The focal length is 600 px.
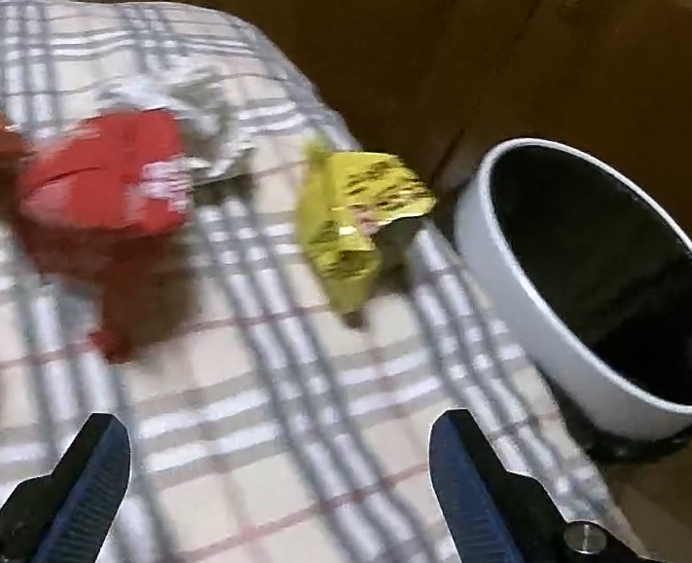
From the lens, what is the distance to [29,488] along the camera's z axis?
8.4 centimetres

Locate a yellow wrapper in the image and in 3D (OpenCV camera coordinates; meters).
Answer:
(356, 213), at (0.004, -0.026, 0.228)

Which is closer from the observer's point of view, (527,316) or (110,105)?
(110,105)

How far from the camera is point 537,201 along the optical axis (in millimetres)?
395

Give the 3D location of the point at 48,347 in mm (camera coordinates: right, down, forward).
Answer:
(-98, 22, 181)

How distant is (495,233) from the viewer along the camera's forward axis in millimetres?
281

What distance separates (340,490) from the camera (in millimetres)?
189

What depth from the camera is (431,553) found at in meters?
0.181

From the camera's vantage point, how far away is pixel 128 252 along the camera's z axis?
0.169 metres

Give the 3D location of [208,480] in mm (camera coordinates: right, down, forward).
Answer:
(-42, 62, 176)

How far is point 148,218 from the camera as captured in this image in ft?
0.541

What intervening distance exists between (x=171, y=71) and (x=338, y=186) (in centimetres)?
8.3

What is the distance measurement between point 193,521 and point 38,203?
0.352 ft

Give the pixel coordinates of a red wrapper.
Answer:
[108,203]

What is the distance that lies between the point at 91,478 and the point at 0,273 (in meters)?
0.130

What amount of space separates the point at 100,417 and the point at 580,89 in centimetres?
65.1

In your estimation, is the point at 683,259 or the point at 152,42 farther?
the point at 683,259

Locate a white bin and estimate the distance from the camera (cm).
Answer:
(535, 300), 26.1 cm

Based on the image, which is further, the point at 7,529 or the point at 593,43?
the point at 593,43

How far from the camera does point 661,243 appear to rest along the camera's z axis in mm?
385

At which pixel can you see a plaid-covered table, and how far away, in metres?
(264, 554), 0.166 metres
